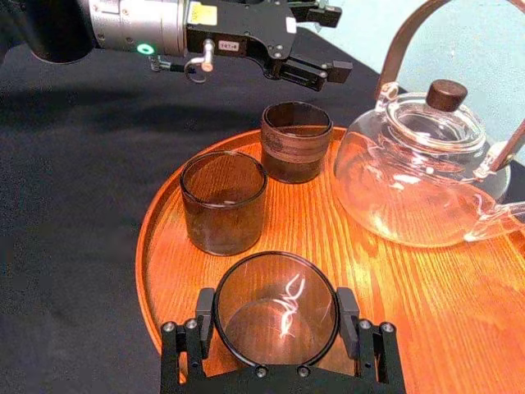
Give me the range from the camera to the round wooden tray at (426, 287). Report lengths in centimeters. 25.3cm
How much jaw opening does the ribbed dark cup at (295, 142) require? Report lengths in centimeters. 6.7cm
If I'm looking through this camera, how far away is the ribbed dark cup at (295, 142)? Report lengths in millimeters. 298mm
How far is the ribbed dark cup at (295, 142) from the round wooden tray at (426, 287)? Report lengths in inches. 6.5in
